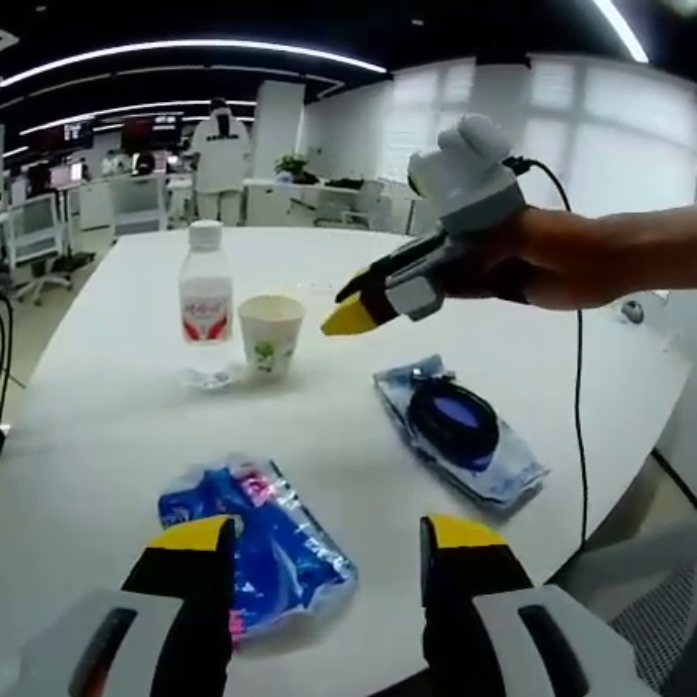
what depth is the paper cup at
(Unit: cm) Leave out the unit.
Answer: 36.2
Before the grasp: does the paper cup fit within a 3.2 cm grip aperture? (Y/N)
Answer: N
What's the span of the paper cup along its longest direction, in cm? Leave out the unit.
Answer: 9.7
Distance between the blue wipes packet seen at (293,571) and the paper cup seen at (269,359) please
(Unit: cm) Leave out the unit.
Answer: 22.9
